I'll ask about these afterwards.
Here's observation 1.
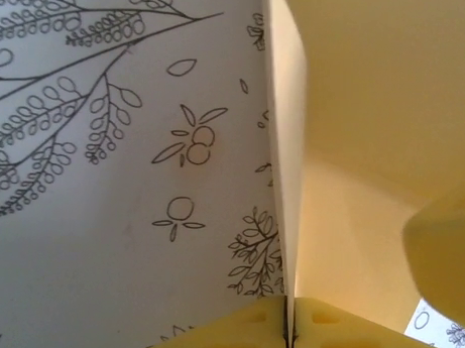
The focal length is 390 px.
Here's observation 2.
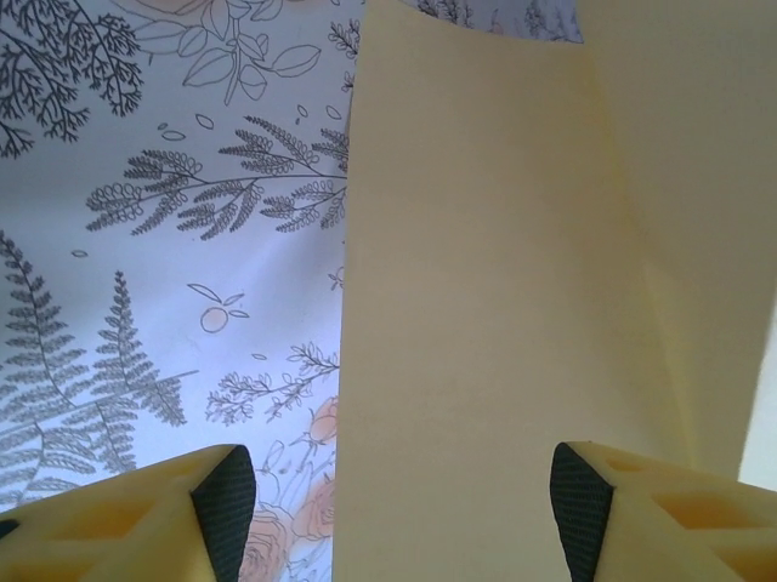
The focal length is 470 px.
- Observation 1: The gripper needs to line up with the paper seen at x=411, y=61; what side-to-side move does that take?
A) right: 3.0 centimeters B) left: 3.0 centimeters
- A) right: 3.0 centimeters
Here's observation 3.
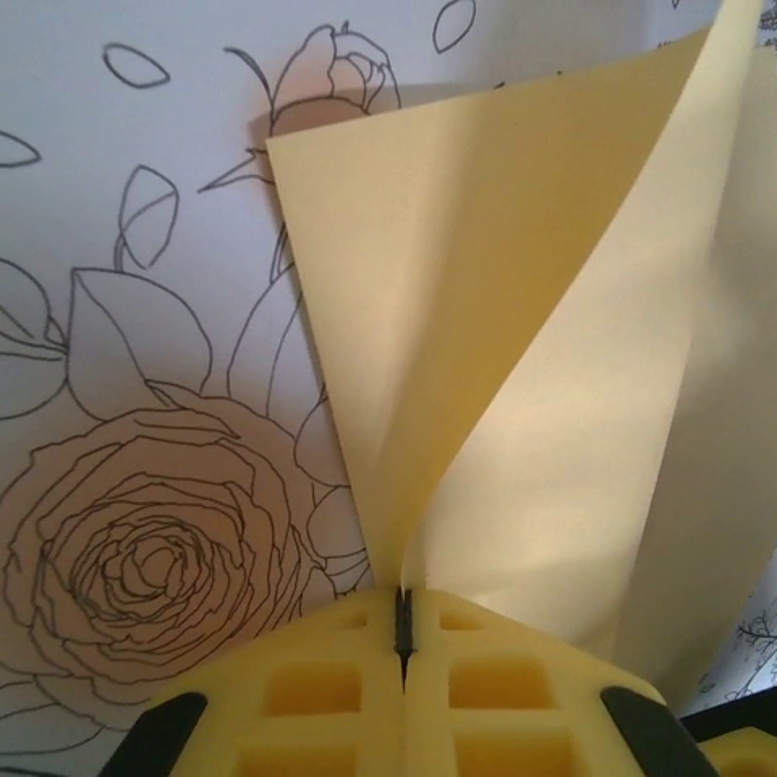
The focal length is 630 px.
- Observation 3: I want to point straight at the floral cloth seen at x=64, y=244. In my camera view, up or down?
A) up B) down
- A) up
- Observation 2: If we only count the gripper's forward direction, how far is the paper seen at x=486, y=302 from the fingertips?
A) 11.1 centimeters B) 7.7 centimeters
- A) 11.1 centimeters
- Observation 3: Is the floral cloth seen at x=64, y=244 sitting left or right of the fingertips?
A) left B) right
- A) left
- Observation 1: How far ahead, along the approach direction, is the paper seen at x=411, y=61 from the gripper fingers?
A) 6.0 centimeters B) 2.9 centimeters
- B) 2.9 centimeters
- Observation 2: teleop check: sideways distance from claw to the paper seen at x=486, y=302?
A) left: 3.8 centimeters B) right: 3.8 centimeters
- B) right: 3.8 centimeters
